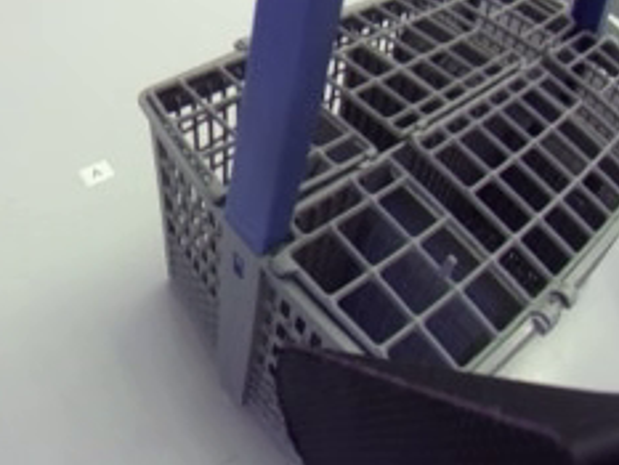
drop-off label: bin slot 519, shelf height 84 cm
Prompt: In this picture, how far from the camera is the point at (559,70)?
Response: Maybe 24.4 cm.

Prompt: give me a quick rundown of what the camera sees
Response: A grey plastic cutlery basket with a gridded top and blue uprights stands on a pale, plain surface. A small white tag marked with a letter lies to its left. A dark gripper part covers the bottom right of the view.

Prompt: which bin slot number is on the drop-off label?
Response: The drop-off label says bin slot 519.

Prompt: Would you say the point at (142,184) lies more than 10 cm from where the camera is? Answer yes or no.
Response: yes

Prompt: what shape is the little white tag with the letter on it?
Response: Roughly rectangular

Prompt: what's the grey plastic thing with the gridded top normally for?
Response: Holding cutlery in a dishwasher

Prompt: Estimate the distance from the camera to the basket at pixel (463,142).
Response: It's 20.7 cm away.

